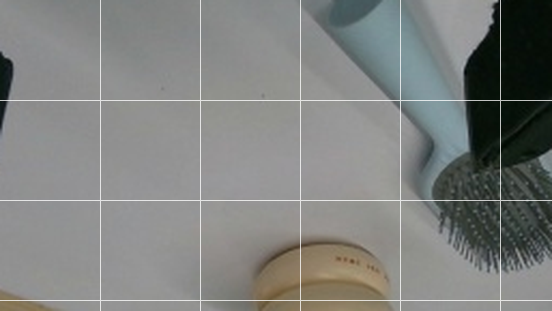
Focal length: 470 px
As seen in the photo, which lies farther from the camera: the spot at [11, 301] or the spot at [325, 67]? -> spot at [11, 301]
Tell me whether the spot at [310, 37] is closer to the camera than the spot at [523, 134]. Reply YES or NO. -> NO
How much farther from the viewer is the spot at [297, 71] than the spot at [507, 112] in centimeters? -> 16.5
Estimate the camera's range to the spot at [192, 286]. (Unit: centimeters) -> 36.8
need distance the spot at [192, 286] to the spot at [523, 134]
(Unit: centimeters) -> 33.4
